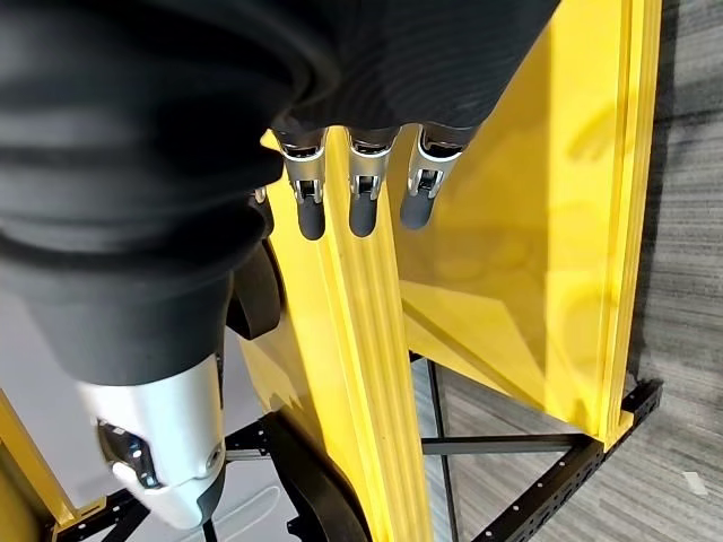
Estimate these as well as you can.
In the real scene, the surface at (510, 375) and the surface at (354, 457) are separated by 423 mm, point to point.
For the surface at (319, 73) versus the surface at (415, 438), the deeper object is the surface at (415, 438).
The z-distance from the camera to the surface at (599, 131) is 390 mm.
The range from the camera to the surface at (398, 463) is 282 mm.
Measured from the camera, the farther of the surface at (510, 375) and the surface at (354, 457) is the surface at (510, 375).
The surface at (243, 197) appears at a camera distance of 64 mm.
